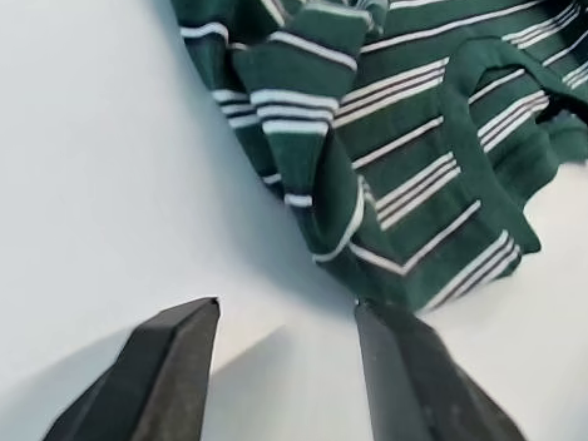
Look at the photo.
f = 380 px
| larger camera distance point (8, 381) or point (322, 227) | point (322, 227) |
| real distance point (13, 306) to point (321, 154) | 3.7 inches |
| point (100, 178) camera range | 4.2 inches |
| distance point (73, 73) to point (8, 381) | 3.3 inches |
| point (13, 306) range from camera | 3.4 inches |
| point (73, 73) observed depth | 4.4 inches |
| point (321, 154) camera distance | 4.9 inches |
